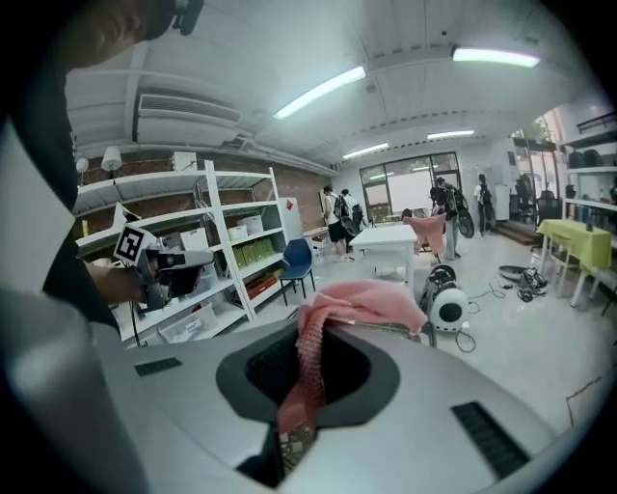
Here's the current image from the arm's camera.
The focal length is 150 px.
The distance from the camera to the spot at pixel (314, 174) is 4.4 m.
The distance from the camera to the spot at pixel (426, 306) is 1.1 m.
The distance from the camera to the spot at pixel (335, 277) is 2.5 m.
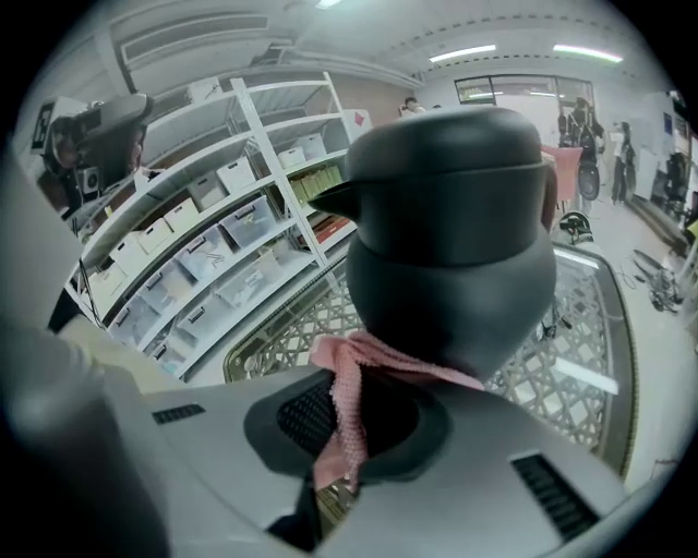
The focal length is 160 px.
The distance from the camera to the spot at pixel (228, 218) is 1.0 m.
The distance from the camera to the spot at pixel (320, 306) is 0.3 m.
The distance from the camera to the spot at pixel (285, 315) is 0.3 m.
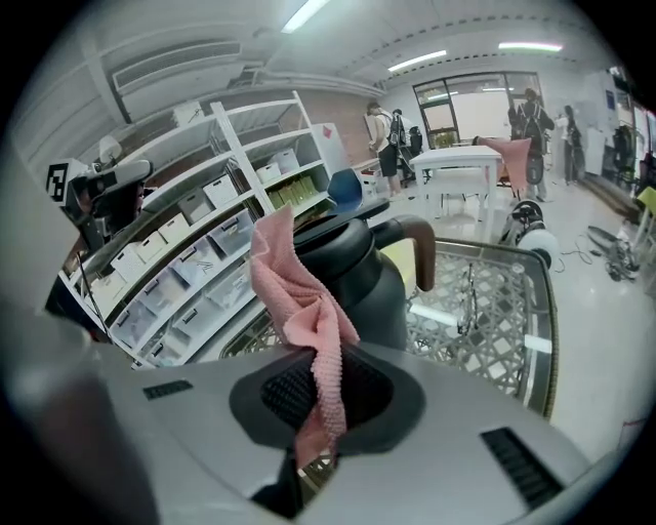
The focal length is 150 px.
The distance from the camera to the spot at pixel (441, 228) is 1.5 m.
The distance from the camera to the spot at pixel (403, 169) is 3.0 m.
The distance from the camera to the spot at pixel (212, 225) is 1.4 m.
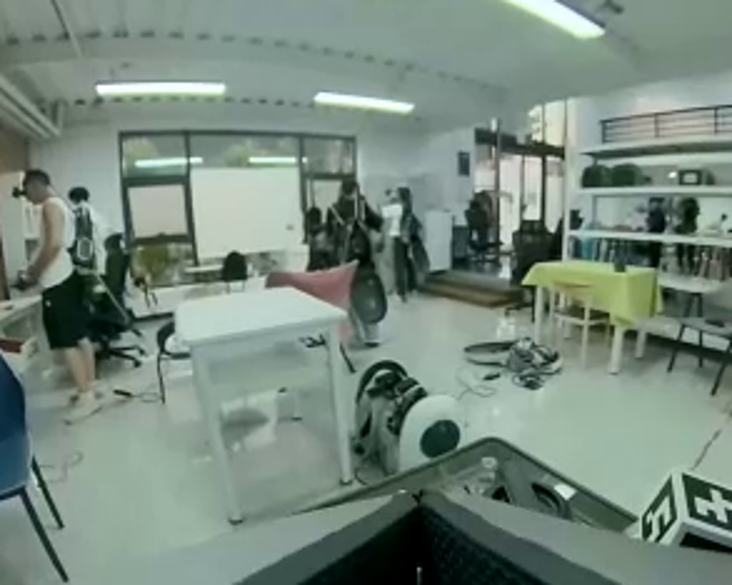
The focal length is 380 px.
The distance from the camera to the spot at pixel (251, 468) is 1.7 m.
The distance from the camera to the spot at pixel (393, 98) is 4.2 m.
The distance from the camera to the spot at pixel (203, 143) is 4.7 m.
